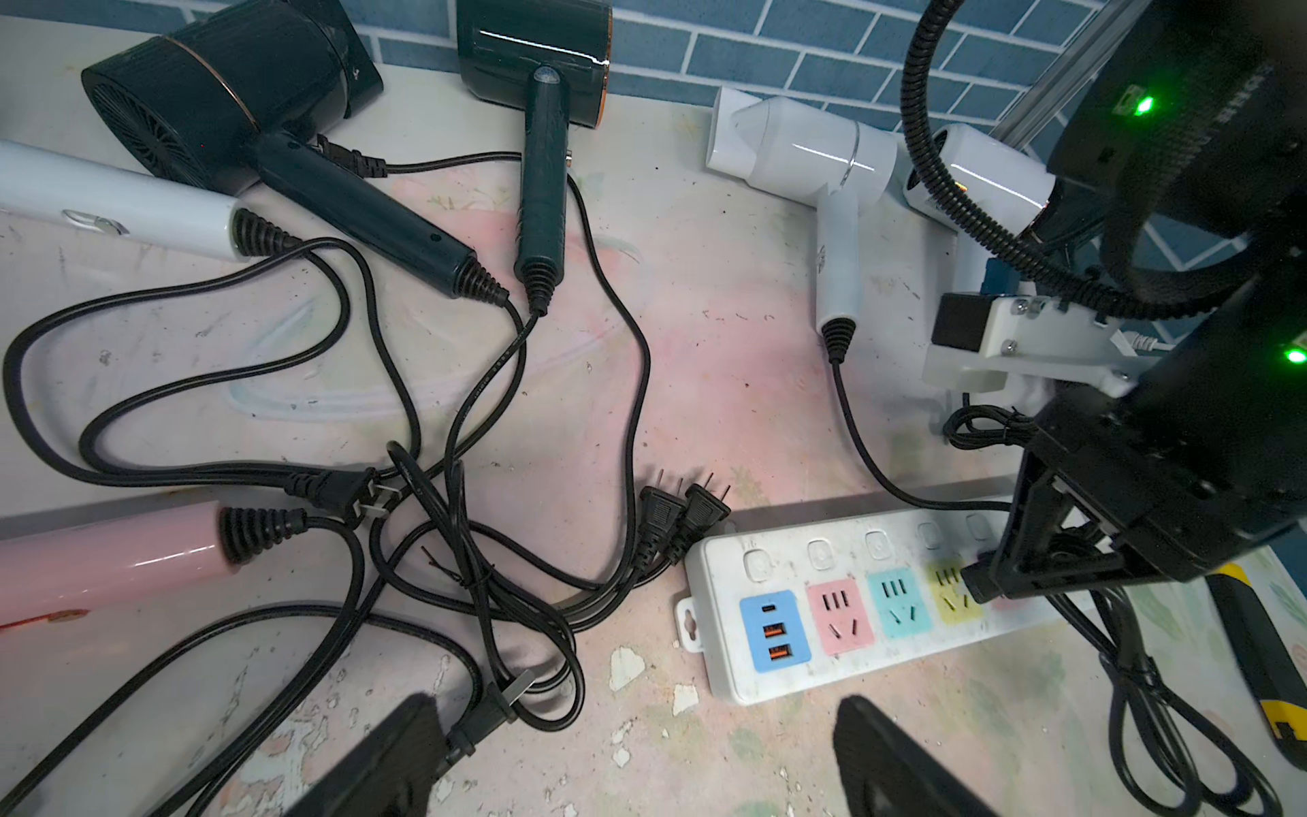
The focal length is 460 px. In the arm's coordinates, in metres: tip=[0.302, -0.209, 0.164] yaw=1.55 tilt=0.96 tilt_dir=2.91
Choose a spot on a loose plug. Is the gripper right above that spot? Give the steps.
Loose plug: pixel (494, 706)
Spot straight below the gripper: (555, 689)
Gap right in the image ~ -0.028 m
Gap up in the image ~ -0.006 m
Image right, in the arm's axes = (cos(yaw), sin(yaw)) = (cos(1.55), sin(1.55)) = (0.021, 1.000)
Image up, in the arm's axes = (-sin(yaw), cos(yaw)) = (-1.000, 0.021)
Move = gap right * image right + gap up * image up = -0.028 * (0.021, 1.000) + (-0.006) * (-1.000, 0.021) = (0.005, -0.028) m
Goal = tip + move = (0.302, -0.209) + (0.005, -0.028) = (0.307, -0.237) m
Distance to move = sqrt(0.005**2 + (-0.028)**2) = 0.028 m
Lined up (within 0.02 m)? 0.028 >= 0.02, so no
